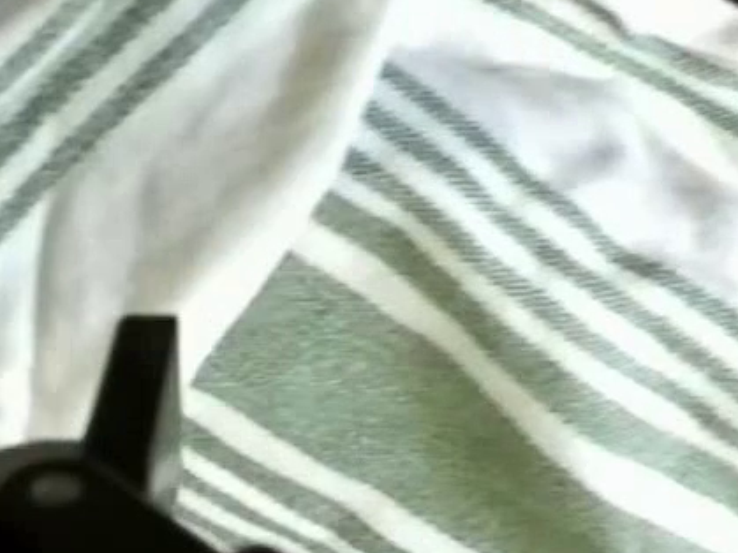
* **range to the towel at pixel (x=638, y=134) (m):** 0.357
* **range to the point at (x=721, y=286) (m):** 0.327
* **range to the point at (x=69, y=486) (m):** 0.114
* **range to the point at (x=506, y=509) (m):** 0.362
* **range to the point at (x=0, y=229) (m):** 0.300
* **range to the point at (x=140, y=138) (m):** 0.296
